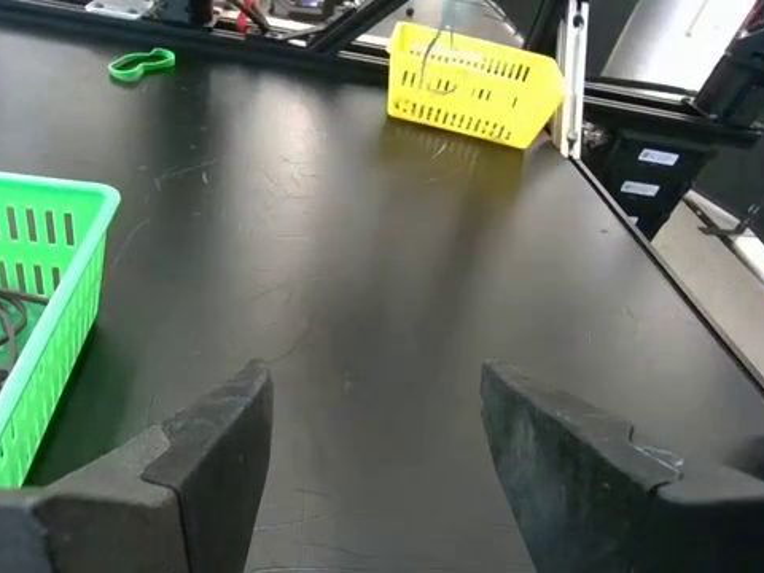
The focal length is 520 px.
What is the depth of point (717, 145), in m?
0.579
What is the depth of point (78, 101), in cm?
37.1
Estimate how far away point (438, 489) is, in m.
0.183
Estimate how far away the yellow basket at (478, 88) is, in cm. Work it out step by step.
True size ≈ 14.1 cm
Edge pixels: (390, 66), (555, 108)
Size in the image = √((555 - 390)² + (108 - 66)²) = 170 px
Depth = focal length × true size / size in the image = 520 × 14.1 / 170 = 43.1 cm
